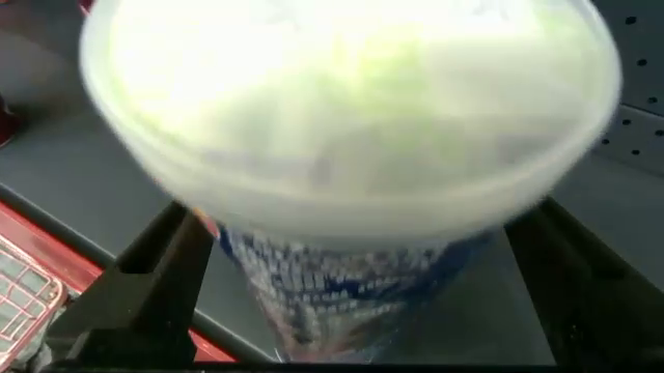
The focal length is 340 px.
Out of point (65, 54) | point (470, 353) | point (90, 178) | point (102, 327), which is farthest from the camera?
point (65, 54)

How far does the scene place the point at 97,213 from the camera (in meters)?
0.25

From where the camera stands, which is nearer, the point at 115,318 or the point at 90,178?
the point at 115,318

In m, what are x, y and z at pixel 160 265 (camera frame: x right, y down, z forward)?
(-0.037, 0.018, 0.074)

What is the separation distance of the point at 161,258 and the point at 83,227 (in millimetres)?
219

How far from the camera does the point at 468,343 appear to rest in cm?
21.3

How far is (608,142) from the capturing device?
0.996 ft

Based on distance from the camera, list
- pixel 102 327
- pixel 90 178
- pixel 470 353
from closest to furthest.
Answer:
pixel 102 327 < pixel 470 353 < pixel 90 178

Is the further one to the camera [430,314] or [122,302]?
[430,314]

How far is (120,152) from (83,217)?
6.5 centimetres

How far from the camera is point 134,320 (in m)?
0.06

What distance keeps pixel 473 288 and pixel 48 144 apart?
14.29 inches

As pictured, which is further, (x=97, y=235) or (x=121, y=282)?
(x=97, y=235)

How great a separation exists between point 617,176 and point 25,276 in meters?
0.49

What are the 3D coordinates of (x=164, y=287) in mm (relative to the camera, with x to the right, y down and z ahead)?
(-35, 22, 73)

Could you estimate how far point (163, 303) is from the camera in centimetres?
7.3

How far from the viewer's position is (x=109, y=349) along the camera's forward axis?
6.0 centimetres

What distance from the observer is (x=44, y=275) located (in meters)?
0.24

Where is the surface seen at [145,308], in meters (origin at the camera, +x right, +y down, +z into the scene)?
(-0.035, 0.024, 0.065)

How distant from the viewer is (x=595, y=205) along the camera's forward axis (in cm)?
28.5

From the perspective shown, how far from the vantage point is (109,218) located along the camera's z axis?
0.25m

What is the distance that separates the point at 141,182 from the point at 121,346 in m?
0.24

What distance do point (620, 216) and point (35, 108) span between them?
0.53m
